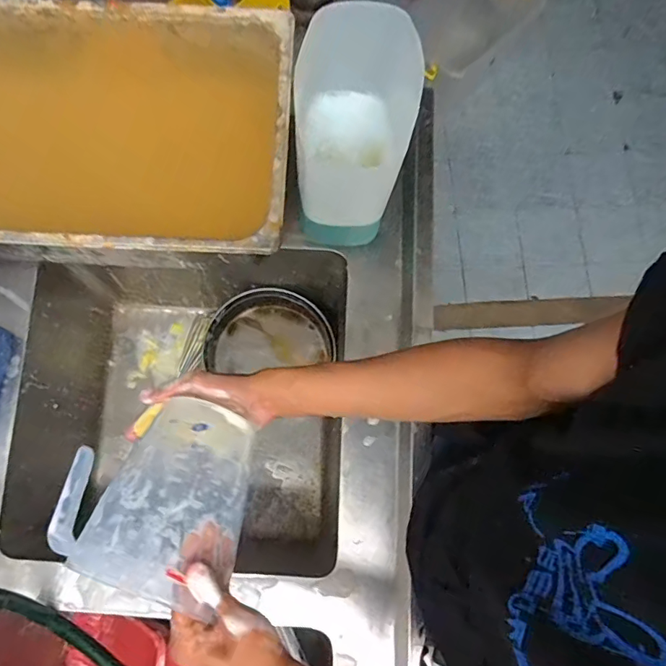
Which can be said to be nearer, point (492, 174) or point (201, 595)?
point (201, 595)

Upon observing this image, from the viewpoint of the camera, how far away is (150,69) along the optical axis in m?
0.656

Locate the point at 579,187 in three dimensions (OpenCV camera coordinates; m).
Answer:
(0.765, -0.447, 1.652)

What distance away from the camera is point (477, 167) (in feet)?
5.460

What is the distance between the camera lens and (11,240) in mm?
542

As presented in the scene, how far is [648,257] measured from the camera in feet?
5.265

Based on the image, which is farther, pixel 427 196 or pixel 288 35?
pixel 427 196

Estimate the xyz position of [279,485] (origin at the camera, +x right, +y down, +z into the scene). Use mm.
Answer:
(-104, 294, 898)

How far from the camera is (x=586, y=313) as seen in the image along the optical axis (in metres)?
1.526

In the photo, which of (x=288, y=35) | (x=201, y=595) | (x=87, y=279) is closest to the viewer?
(x=201, y=595)

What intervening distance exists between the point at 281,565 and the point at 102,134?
760 mm

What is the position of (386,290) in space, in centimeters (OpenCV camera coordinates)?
(7.2, -5.7, 69.5)

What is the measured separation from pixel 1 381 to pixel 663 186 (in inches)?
72.72

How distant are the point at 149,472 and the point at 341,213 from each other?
16.20 inches

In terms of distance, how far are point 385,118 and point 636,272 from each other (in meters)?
1.204

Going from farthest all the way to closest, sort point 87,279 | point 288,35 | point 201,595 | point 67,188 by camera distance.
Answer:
point 87,279 → point 67,188 → point 288,35 → point 201,595

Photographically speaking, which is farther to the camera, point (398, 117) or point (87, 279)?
point (87, 279)

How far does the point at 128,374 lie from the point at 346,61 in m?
0.663

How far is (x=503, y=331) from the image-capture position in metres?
1.536

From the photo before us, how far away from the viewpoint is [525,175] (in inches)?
65.63

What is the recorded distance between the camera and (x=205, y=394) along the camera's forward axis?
48.3cm

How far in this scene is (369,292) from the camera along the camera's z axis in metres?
0.691

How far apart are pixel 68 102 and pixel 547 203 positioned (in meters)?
1.421
